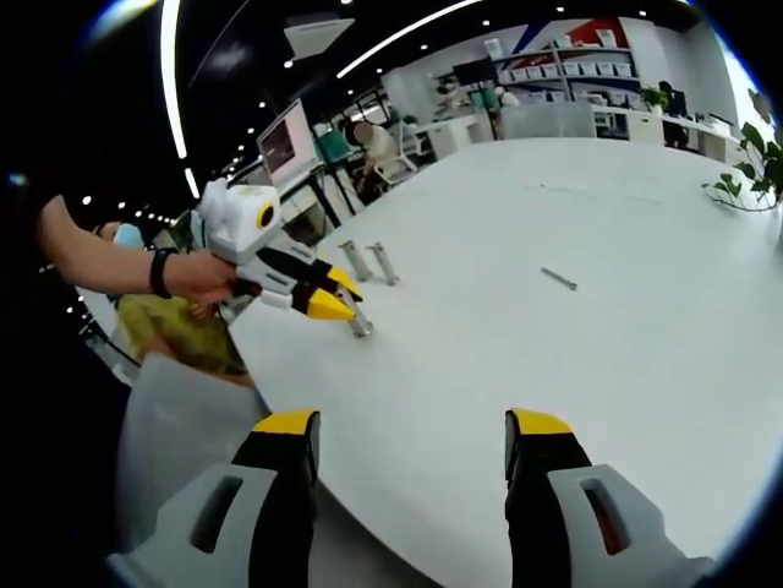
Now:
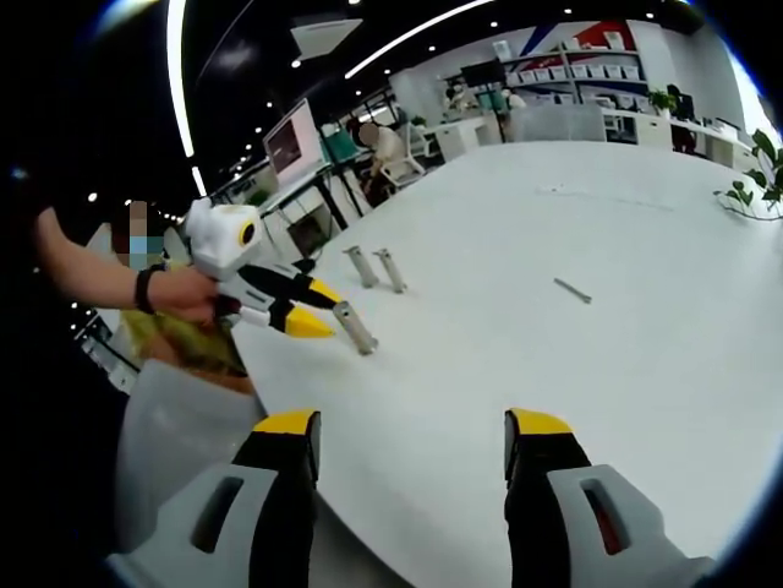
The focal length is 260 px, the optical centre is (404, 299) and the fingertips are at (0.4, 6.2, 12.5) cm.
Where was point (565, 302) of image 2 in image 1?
[555, 294]
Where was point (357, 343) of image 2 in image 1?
[357, 336]
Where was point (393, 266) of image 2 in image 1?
[386, 259]
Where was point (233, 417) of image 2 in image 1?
[234, 410]
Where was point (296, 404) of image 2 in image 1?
[296, 402]
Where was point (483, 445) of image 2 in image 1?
[483, 443]
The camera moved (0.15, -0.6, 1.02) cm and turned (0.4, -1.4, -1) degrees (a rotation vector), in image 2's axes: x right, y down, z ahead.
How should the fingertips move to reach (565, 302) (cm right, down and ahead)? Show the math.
Same point in image 1: (555, 294)
Lens distortion: too large to triangulate
Estimated depth ≈ 22.7 cm
Right of the camera ≈ 16.3 cm
Down from the camera ≈ 0.4 cm
Offset = (right, down, depth) - fingertips = (16.3, 0.4, 22.7) - (0.4, 6.2, 12.5) = (15.9, -5.8, 10.2) cm
If I closed now, would that point be between the fingertips? no
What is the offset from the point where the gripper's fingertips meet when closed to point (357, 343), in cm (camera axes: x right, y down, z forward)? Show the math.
Same point in image 1: (357, 336)
Lens distortion: small
Corrected for the turn = (357, 336) rotated by (-0.4, 1.4, 1) degrees = (363, 337)
Shift in x = 363 - 357 = 6 px, too small to triangulate
Estimated depth ≈ 27.4 cm
Right of the camera ≈ -5.0 cm
Down from the camera ≈ 4.8 cm
Offset = (right, down, depth) - fingertips = (-5.0, 4.8, 27.4) - (0.4, 6.2, 12.5) = (-5.4, -1.4, 14.9) cm
If I closed now, would that point be between the fingertips? no
